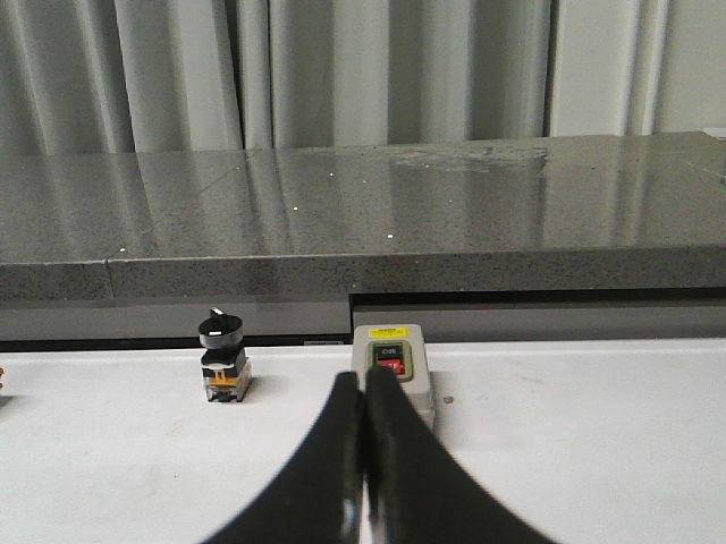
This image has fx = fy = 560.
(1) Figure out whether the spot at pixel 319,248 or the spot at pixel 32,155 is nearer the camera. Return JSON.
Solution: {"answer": "spot at pixel 319,248"}
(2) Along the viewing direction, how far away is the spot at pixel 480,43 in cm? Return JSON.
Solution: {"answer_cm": 102.8}
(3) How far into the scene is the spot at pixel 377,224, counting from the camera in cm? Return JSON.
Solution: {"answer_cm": 59.9}
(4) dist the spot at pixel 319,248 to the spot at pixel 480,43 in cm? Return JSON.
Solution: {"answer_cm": 68.0}
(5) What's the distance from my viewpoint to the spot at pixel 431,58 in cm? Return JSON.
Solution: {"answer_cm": 107.2}
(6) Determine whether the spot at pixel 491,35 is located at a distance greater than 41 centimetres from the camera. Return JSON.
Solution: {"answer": true}
